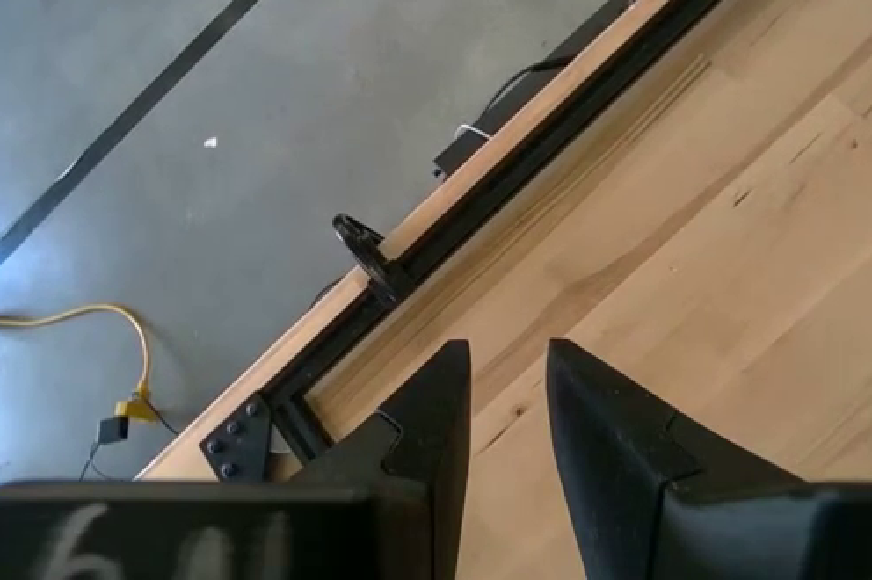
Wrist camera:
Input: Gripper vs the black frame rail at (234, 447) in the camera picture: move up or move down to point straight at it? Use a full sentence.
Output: In image space, the end effector points at the black frame rail at (234, 447) after moving down.
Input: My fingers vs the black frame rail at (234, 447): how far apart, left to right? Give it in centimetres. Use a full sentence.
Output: Measured sideways from the fingers, the position of the black frame rail at (234, 447) is 17.4 cm left.
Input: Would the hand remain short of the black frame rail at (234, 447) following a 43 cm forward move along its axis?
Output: nope
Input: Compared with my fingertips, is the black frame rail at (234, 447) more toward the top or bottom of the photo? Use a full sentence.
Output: The black frame rail at (234, 447) is closer to the bottom edge than the fingertips.
